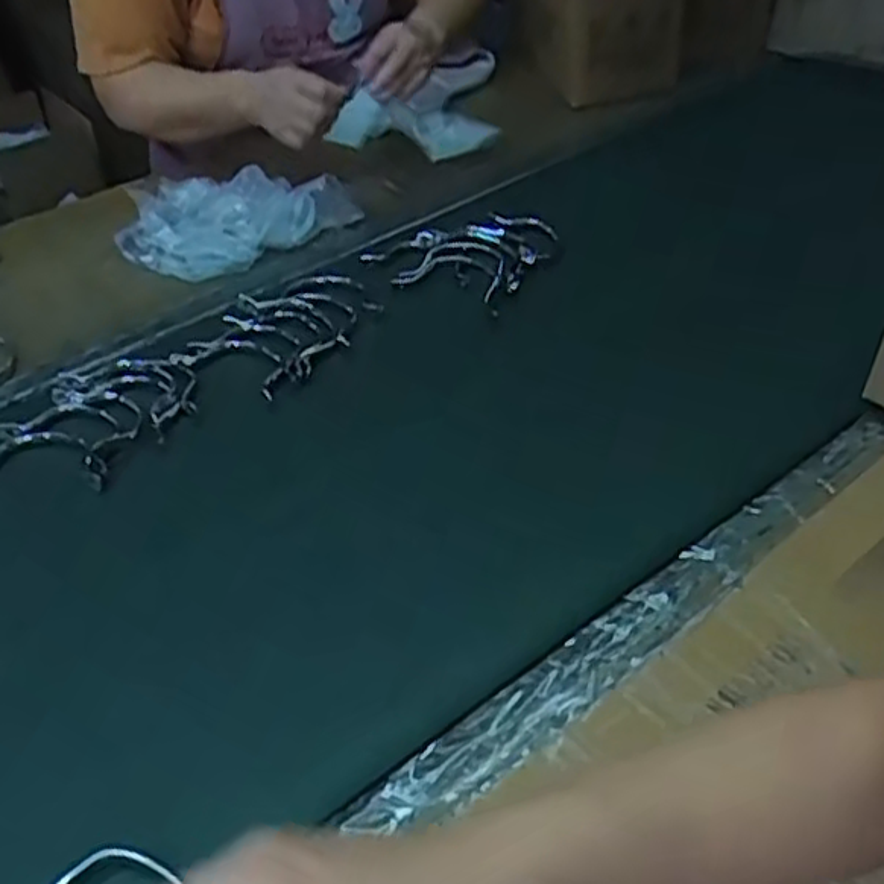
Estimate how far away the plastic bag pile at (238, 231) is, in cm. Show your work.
Edge pixels: (116, 245), (354, 203)
Physical span ≈ 24.7 cm
Span in pixels = √((354 - 116)² + (245 - 203)²) = 242 px
Focal length ≈ 920 px
Depth = focal length × physical span / span in pixels = 920 × 24.7 / 242 = 93.9 cm
